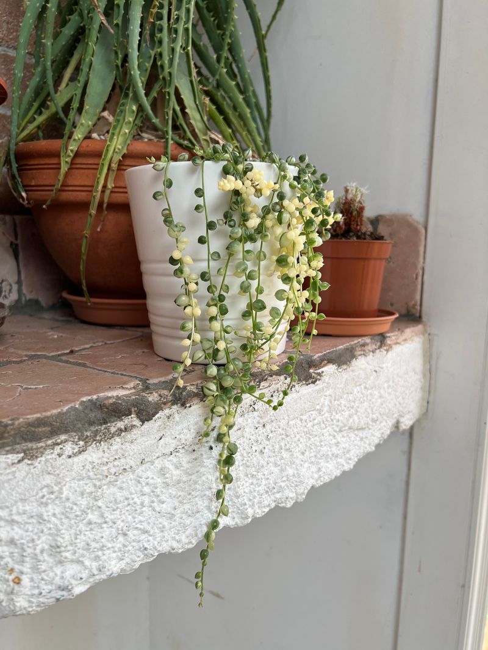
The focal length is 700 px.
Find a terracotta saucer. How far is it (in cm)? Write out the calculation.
Location: (109, 310)
Opposite edges: (62, 296), (148, 317)
Apparent span = sqrt((148 - 62)^2 + (317 - 296)^2) = 89 px
Physical span ≈ 7.6 cm
Distance = focal length * physical span / apparent span = 700 * 7.6 / 89 = 59.8 cm
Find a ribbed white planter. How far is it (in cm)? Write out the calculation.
Location: (196, 227)
Opposite edges: (174, 163), (207, 335)
Apparent span = sqrt((207 - 174)^2 + (335 - 163)^2) = 175 px
Physical span ≈ 11.4 cm
Distance = focal length * physical span / apparent span = 700 * 11.4 / 175 = 45.6 cm
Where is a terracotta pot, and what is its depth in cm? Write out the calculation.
Location: (74, 211)
Opposite edges: (53, 139), (124, 297)
Apparent span = sqrt((124 - 53)^2 + (297 - 139)^2) = 173 px
Physical span ≈ 14.0 cm
Distance = focal length * physical span / apparent span = 700 * 14.0 / 173 = 56.6 cm
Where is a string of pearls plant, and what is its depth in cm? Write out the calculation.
Location: (244, 260)
Opposite edges: (199, 604), (271, 153)
Apparent span = sqrt((271 - 199)^2 + (604 - 153)^2) = 457 px
Physical span ≈ 28.6 cm
Distance = focal length * physical span / apparent span = 700 * 28.6 / 457 = 43.8 cm
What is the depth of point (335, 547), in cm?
72.6
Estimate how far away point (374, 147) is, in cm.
66.8
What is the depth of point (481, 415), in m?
0.629
